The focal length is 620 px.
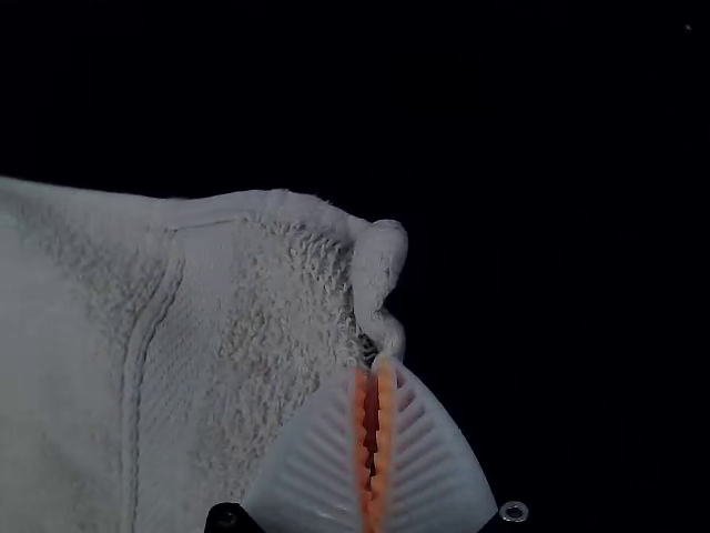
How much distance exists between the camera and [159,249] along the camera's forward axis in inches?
6.58

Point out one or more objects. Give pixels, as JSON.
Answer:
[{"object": "hem", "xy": [379, 268]}]

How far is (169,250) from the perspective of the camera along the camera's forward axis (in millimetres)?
166

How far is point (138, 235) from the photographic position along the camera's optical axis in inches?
6.66

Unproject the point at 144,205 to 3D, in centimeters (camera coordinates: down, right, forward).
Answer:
(-2.1, -6.4, 17.0)

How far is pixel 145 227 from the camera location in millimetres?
169

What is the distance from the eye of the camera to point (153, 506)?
14.3 centimetres

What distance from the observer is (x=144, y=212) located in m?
0.170

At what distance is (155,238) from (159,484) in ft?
0.229

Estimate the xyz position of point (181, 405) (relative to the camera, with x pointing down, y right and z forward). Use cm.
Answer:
(3.3, -4.7, 15.1)

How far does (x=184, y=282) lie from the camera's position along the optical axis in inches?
6.39

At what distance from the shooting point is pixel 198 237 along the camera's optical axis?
164mm
